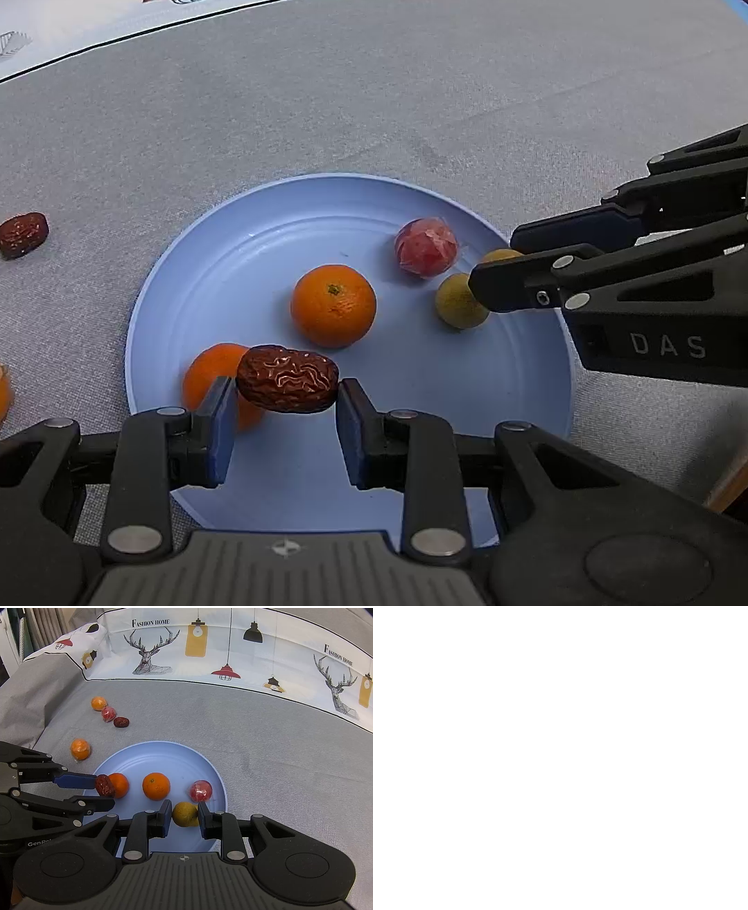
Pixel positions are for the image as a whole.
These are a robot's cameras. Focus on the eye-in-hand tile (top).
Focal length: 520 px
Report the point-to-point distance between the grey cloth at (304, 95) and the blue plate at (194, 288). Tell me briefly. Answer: Roughly 7.0 inches.
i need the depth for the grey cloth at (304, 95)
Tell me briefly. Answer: The grey cloth at (304, 95) sits about 13.3 inches away.
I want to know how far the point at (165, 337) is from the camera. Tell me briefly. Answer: It's 8.5 inches away.
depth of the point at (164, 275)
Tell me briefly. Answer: Estimated at 8.6 inches.
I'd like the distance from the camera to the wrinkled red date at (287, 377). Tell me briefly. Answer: The depth is 5.9 inches.
